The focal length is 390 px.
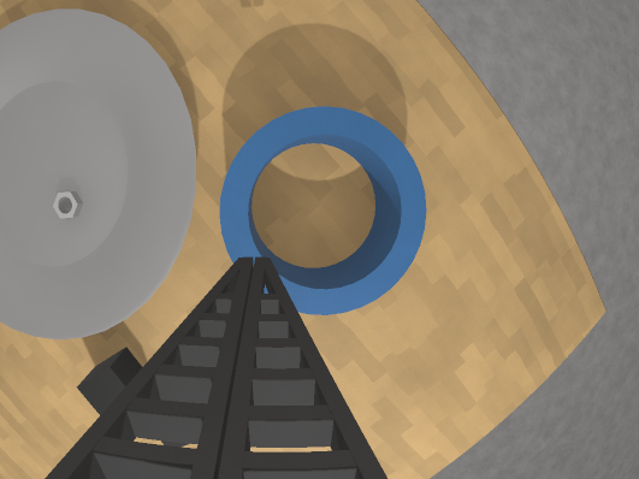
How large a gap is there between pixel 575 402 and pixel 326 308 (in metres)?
1.579

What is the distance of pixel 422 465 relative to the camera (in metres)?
0.281

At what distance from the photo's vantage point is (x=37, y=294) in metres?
0.210

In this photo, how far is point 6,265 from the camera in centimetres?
20.7

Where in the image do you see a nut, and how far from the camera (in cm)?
[61, 208], 20.7 cm

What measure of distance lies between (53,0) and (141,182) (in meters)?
0.153

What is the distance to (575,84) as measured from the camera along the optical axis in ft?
3.436

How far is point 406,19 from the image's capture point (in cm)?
22.7

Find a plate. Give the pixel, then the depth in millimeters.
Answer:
(47,142), 203 millimeters

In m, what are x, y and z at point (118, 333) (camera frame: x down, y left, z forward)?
(0.065, 0.131, 0.232)

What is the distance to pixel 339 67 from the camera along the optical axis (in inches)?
8.91

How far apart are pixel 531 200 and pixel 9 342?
1.307ft

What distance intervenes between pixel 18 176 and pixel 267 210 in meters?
0.170

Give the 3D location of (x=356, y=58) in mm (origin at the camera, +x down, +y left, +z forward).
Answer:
(-112, -25, 227)

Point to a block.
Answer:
[108,379]

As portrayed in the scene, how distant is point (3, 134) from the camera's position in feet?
0.646

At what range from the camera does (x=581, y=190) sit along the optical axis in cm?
110.0
